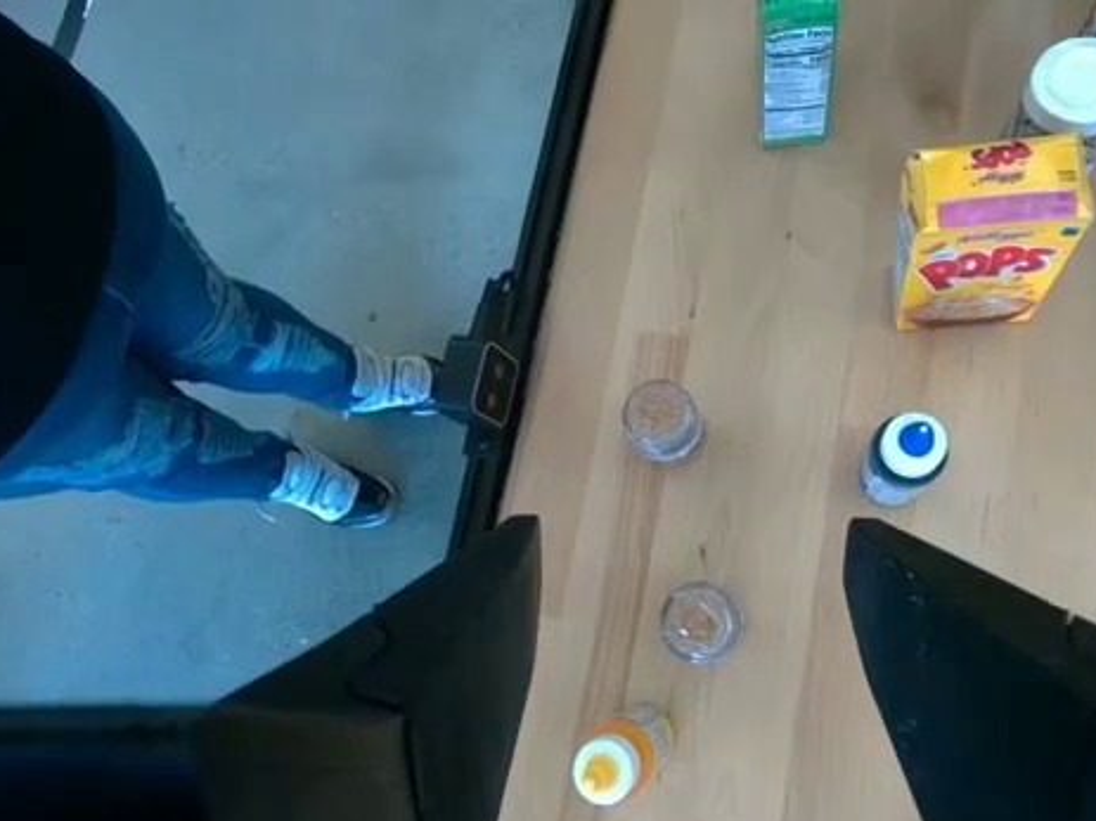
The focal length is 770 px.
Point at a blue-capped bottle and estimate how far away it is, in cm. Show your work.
Location: (907, 448)
Edge pixels: (876, 432), (930, 485)
Size in pixels = √((930 - 876)² + (485 - 432)²) = 76 px
Physical size ≈ 3.5 cm
Depth = focal length · physical size / size in pixels = 770 · 3.5 / 76 = 35.5 cm
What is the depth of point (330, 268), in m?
1.556
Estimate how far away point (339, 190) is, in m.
1.596
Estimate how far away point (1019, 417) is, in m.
0.420
